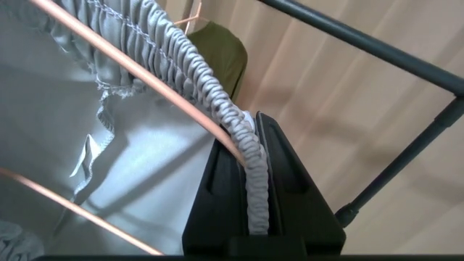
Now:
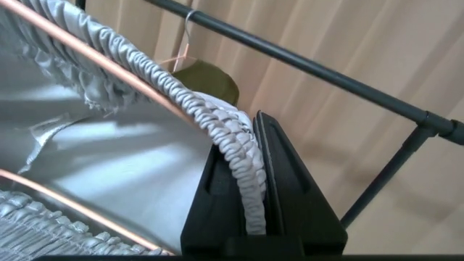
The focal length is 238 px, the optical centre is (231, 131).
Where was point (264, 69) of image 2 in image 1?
[282, 35]
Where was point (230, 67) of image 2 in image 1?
[245, 30]
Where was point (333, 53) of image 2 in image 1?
[360, 18]
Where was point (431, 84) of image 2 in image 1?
out of view
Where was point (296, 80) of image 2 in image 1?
[317, 47]
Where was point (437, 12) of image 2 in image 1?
out of view
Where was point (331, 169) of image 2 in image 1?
[344, 146]
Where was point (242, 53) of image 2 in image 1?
[260, 14]
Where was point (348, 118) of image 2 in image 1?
[368, 93]
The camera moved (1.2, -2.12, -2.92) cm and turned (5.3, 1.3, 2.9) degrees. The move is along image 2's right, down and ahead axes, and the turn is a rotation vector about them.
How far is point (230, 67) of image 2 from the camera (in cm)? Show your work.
In image 1: (245, 30)
Lens distortion: small
With the camera's turn undone = (245, 30) rotated by (-5.3, -1.3, -2.9) degrees = (235, 55)
Shift in y = 55 − 67 = -12 px
Pixels from centre = 55 − 131 = -76 px
Depth = (focal length × move down − pixels from centre × move ahead) / shift = (238 × (-2.12) − (-76) × (-2.92)) / (-12) = (-504.56 − 221.92) / (-12) = -726.48 / (-12) = 60.5 cm
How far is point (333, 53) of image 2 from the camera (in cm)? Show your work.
In image 1: (360, 18)
Lens distortion: small
With the camera's turn undone = (360, 18) rotated by (-5.3, -1.3, -2.9) degrees = (343, 39)
Shift in y = 39 − 53 = -14 px
Pixels from centre = 39 − 131 = -92 px
Depth = (focal length × move down − pixels from centre × move ahead) / shift = (238 × (-2.12) − (-92) × (-2.92)) / (-14) = (-504.56 − 268.64) / (-14) = -773.2 / (-14) = 55.2 cm
